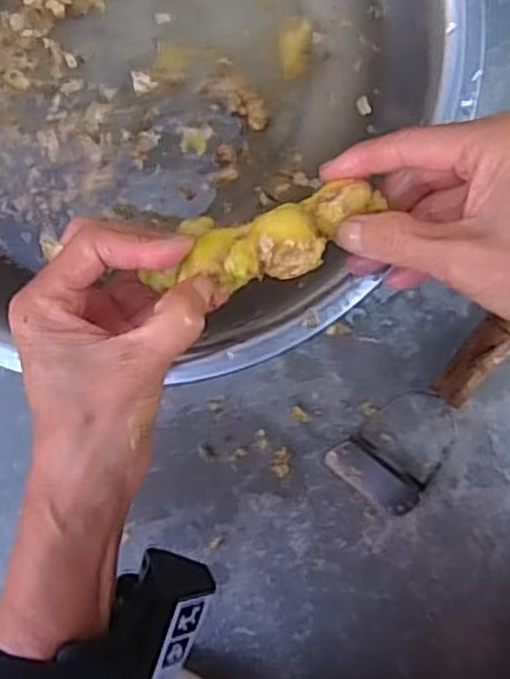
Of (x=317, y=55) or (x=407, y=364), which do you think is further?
(x=407, y=364)

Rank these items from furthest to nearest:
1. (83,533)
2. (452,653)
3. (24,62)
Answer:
(452,653), (24,62), (83,533)

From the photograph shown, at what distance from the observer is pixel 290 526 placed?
1.530ft

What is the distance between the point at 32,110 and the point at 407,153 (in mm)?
210

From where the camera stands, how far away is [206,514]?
460mm

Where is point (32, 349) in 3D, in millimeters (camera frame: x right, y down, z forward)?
(-88, 4, 282)

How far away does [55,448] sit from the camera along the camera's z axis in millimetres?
275

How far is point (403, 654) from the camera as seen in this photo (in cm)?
48.8

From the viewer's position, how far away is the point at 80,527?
0.916ft

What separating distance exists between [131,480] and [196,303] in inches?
3.05

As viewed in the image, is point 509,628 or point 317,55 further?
point 509,628

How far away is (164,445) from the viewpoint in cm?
44.7

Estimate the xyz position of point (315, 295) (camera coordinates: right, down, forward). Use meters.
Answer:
(0.028, -0.021, 0.341)

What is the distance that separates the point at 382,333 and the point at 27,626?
261mm

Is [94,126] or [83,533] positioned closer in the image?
[83,533]

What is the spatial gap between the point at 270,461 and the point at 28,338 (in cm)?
21.4

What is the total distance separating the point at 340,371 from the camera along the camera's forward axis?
45.3 cm

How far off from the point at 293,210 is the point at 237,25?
156 mm

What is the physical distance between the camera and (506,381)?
0.46 meters

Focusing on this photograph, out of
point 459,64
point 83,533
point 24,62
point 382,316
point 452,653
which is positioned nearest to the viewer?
point 83,533

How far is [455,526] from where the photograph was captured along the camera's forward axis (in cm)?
47.5

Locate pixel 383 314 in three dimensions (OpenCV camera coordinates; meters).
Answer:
(0.078, -0.016, 0.445)

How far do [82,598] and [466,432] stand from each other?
268 mm
